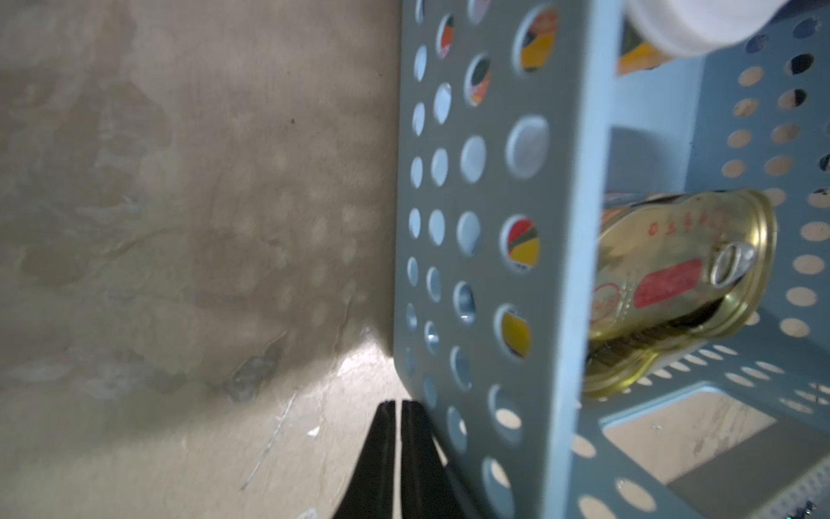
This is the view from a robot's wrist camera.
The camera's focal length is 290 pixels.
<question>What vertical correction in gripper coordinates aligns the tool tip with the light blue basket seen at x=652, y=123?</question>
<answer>76 mm up</answer>
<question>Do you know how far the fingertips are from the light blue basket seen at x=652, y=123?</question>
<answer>roughly 193 mm</answer>
